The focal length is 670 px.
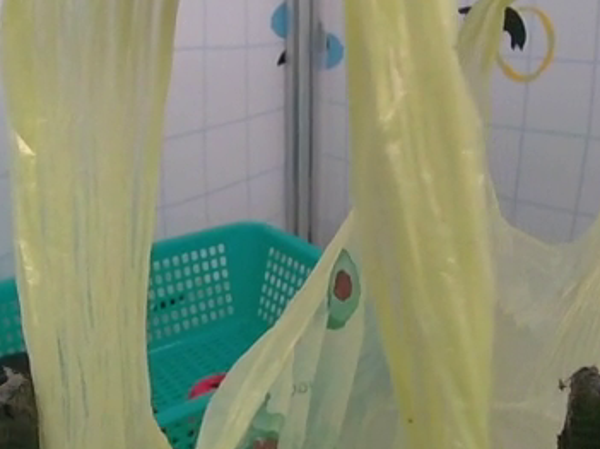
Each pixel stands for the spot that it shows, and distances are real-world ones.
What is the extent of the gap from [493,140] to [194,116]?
350 millimetres

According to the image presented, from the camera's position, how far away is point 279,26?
86.0 centimetres

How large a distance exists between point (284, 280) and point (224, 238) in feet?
0.263

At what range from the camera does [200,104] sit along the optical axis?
0.783 m

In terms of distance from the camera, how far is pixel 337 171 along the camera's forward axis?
36.45 inches

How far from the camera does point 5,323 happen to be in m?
0.593

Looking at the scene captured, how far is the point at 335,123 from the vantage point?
35.51 inches

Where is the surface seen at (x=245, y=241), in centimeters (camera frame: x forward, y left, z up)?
(71.7, 5.8, -1.8)

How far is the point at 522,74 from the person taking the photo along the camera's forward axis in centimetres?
73.5

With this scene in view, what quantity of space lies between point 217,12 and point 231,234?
0.264 meters

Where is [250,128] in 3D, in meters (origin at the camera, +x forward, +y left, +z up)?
(0.863, 0.064, 0.124)

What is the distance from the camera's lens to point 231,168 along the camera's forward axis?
0.850 metres

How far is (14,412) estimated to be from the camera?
0.290 feet

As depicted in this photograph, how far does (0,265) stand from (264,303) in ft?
0.865

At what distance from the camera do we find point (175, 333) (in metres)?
0.696

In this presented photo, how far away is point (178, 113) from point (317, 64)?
22.5 cm

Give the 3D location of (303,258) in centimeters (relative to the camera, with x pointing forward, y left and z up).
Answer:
(66.9, -0.3, -3.3)

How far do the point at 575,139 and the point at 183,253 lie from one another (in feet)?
1.426
